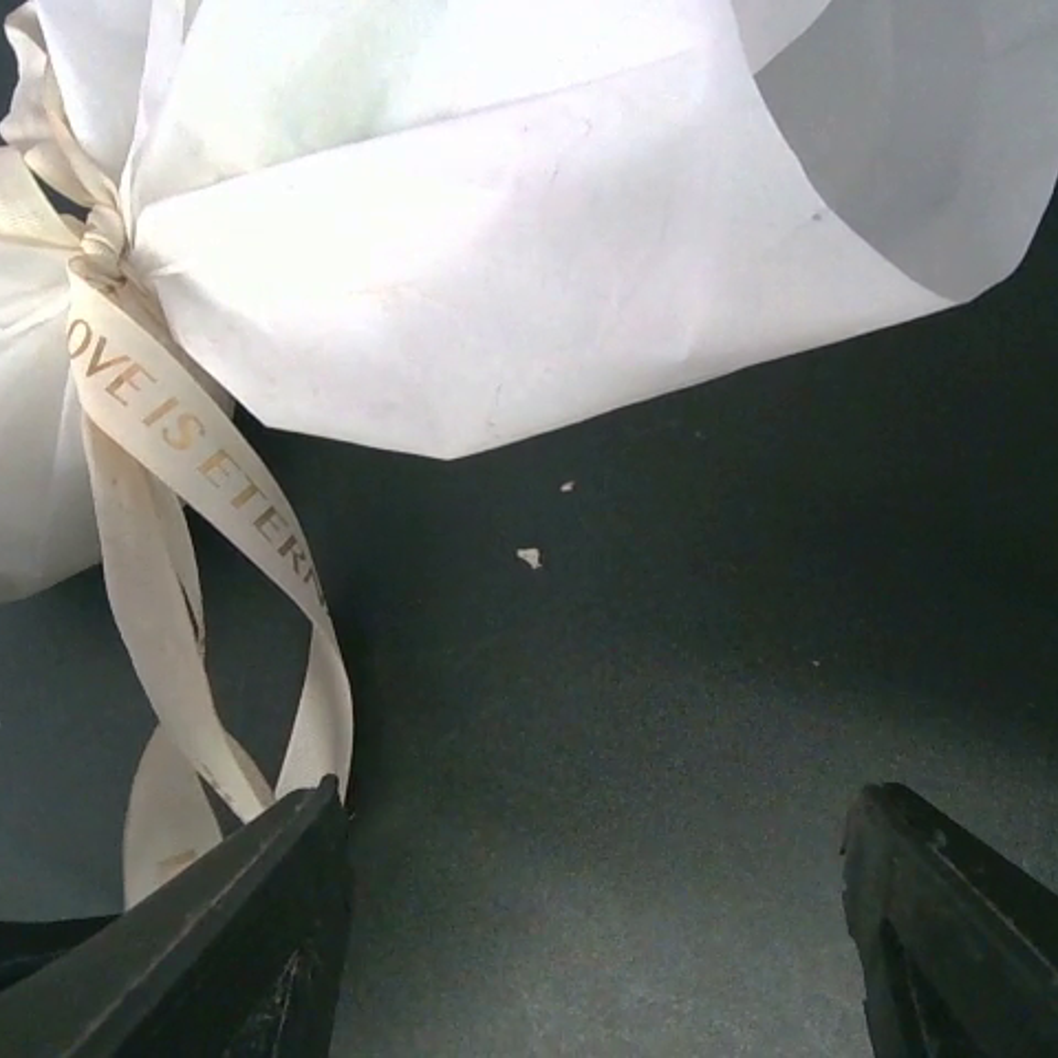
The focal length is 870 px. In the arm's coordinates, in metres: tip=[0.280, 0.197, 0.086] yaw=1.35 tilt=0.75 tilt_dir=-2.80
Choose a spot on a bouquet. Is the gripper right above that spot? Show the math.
Bouquet: at (538, 243)
Where the gripper would land: (776, 764)
Error right in the image ≈ -0.016 m
Error up in the image ≈ 0.080 m
Image right, in the arm's axes = (cos(yaw), sin(yaw)) = (cos(1.35), sin(1.35)) = (0.219, 0.976)
Image up, in the arm's axes = (-sin(yaw), cos(yaw)) = (-0.976, 0.219)
Move = error right × image right + error up × image up = -0.016 × (0.219, 0.976) + 0.080 × (-0.976, 0.219) = (-0.082, 0.002) m
Goal = tip + move = (0.280, 0.197) + (-0.082, 0.002) = (0.198, 0.199) m
Distance to move = √((-0.082)² + 0.002²) = 0.082 m
Lined up (within 0.02 m)? 0.082 ≥ 0.02, so no
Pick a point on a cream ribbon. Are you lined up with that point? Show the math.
Cream ribbon: at (186, 463)
Where the gripper would land: (776, 764)
Error right in the image ≈ -0.123 m
Error up in the image ≈ 0.065 m
Image right, in the arm's axes = (cos(yaw), sin(yaw)) = (cos(1.35), sin(1.35)) = (0.219, 0.976)
Image up, in the arm's axes = (-sin(yaw), cos(yaw)) = (-0.976, 0.219)
Move = error right × image right + error up × image up = -0.123 × (0.219, 0.976) + 0.065 × (-0.976, 0.219) = (-0.090, -0.106) m
Goal = tip + move = (0.280, 0.197) + (-0.090, -0.106) = (0.190, 0.091) m
Distance to move = √((-0.090)² + (-0.106)²) = 0.139 m
Lined up (within 0.02 m)? 0.139 ≥ 0.02, so no
